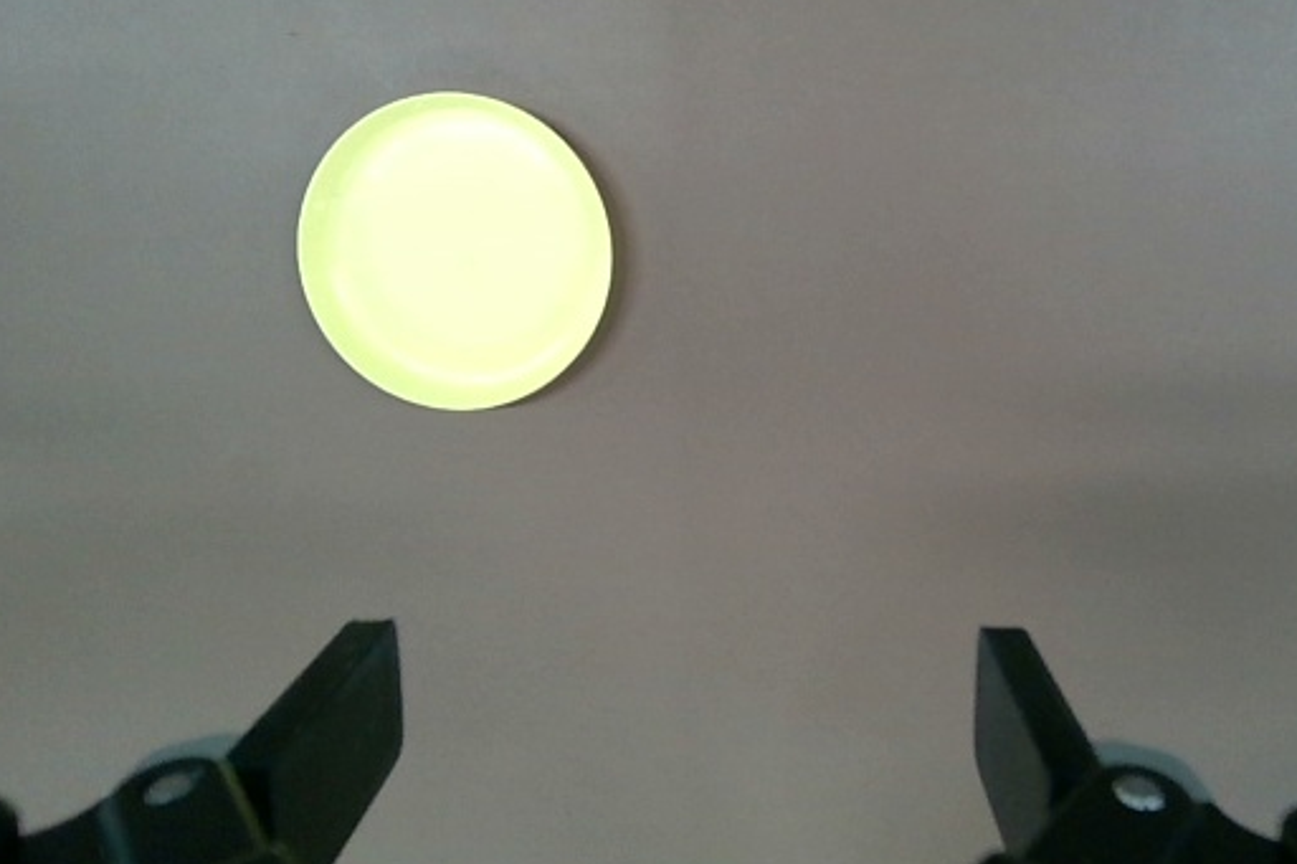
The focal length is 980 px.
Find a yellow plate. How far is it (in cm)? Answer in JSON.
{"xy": [449, 234], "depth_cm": 57.8}
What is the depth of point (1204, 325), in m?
0.572
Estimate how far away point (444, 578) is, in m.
0.607
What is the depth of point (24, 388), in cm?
60.3
